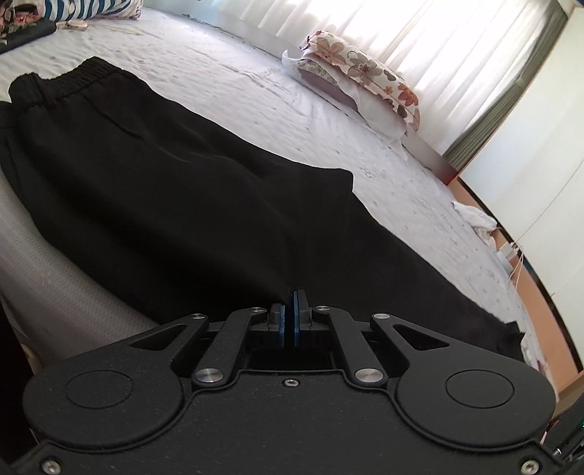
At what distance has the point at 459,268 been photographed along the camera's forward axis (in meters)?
0.561

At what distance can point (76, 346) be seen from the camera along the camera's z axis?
0.095 m

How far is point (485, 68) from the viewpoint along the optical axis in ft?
4.398

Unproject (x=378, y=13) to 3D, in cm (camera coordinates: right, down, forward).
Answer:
(55.8, -137.5, 126.1)

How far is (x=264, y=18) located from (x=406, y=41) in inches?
36.75

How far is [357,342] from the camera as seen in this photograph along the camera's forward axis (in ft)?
0.248

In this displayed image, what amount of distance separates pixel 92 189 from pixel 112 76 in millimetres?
168

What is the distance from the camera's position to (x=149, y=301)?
5.12 inches

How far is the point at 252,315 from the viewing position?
0.327ft

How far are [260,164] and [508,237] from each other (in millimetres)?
1455

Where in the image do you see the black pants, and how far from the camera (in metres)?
[175,190], 0.167 metres

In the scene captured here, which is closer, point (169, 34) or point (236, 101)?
point (236, 101)

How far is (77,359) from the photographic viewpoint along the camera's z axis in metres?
0.052

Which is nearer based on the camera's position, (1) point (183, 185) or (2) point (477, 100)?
(1) point (183, 185)

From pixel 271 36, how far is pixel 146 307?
1.829 meters

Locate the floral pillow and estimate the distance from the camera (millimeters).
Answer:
(365, 73), 1147 millimeters

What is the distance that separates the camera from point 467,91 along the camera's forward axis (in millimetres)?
1484

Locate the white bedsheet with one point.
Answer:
[255, 91]

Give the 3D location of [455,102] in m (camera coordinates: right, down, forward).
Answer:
(1.190, -0.913, 1.548)

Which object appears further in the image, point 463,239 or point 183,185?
point 463,239
